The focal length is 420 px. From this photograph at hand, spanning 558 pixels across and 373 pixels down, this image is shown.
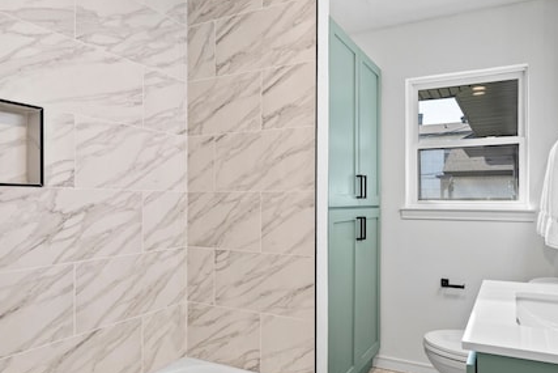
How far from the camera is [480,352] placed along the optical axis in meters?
0.98

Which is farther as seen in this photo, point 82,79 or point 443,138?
point 443,138

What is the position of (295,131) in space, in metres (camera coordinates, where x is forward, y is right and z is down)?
(1.97, 0.09, -0.25)

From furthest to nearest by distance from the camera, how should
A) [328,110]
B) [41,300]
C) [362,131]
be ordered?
[362,131]
[328,110]
[41,300]

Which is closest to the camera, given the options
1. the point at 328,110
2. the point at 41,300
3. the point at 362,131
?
the point at 41,300

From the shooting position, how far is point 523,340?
972mm

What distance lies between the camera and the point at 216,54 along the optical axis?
2.23 meters

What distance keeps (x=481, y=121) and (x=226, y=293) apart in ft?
6.32

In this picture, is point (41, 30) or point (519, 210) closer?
point (41, 30)

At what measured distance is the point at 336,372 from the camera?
7.25ft

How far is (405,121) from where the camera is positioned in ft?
9.21

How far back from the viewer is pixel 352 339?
2.41 meters

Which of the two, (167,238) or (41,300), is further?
(167,238)

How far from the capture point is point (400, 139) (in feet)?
9.22

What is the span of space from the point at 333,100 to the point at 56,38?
1.21 metres

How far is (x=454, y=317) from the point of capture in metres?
2.58

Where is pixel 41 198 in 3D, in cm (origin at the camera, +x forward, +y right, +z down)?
(169, -87, 5)

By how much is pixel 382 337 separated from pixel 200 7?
235 centimetres

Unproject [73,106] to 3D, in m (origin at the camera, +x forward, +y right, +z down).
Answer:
(1.80, -0.80, -0.31)

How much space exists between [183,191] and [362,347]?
4.72ft

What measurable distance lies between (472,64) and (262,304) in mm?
1965

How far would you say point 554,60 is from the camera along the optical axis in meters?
2.32

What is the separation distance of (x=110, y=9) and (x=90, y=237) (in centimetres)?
98
